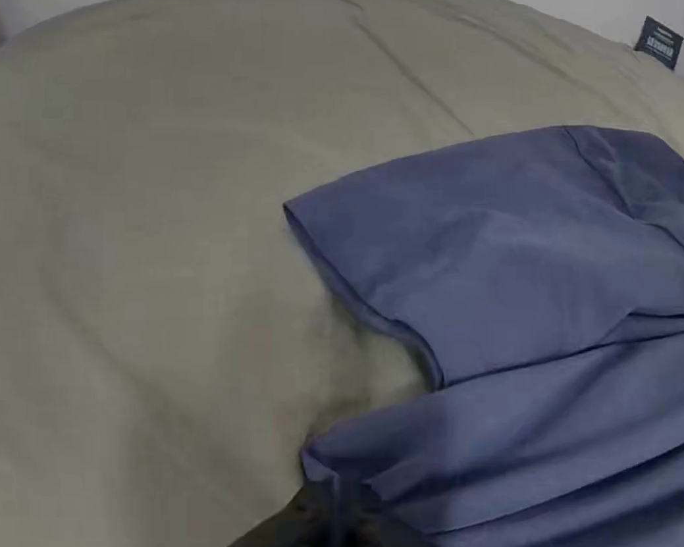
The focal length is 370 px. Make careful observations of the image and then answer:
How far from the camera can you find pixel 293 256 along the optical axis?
0.158 metres

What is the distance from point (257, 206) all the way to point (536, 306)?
5.29 inches

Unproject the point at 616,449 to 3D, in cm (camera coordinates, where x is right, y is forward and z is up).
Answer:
(11.1, 11.1, -6.5)

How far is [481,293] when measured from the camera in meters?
0.148

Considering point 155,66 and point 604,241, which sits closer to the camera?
point 604,241

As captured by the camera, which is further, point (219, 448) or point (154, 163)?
point (154, 163)

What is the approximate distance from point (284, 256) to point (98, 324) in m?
0.085

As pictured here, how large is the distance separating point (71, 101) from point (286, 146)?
23.3 cm

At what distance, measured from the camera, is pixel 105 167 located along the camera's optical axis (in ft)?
0.641

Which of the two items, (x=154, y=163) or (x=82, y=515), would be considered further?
(x=154, y=163)

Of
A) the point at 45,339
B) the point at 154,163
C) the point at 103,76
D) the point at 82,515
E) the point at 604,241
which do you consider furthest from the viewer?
the point at 103,76

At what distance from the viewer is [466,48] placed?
0.342 meters

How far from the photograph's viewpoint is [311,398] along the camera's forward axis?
12.3 centimetres

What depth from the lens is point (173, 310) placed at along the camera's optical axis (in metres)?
0.140

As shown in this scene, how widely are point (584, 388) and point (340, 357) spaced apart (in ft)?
0.336

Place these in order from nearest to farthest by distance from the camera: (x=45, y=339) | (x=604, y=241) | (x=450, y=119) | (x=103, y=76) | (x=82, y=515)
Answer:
(x=82, y=515) < (x=45, y=339) < (x=604, y=241) < (x=450, y=119) < (x=103, y=76)

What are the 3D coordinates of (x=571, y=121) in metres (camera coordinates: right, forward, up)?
(0.191, 0.265, 0.136)

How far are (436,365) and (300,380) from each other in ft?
0.163

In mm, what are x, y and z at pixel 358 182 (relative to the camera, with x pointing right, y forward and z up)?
(8, 178, 44)

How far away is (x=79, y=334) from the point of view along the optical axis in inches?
5.17

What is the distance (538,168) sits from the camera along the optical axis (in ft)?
0.663

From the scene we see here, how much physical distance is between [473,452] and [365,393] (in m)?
0.043

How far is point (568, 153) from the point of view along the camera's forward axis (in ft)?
0.720
